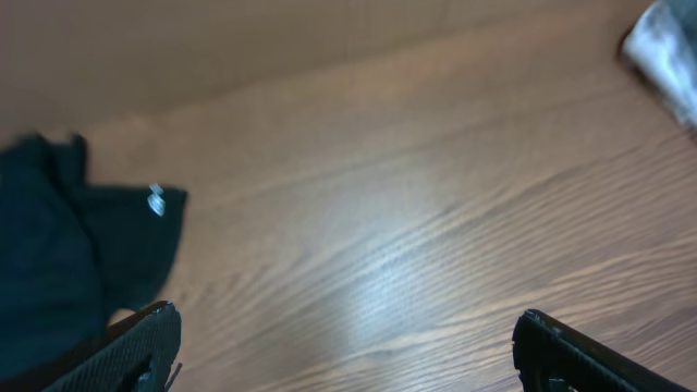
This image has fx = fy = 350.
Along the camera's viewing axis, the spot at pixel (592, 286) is 0.402 m out.
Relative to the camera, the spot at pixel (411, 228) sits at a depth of 0.423 m.
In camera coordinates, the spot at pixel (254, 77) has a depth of 0.483 m.
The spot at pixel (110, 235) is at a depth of 0.407 m.
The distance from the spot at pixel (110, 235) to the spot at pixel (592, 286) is 0.560 m.
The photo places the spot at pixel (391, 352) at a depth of 0.376 m.
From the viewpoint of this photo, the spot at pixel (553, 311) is 0.392 m away.
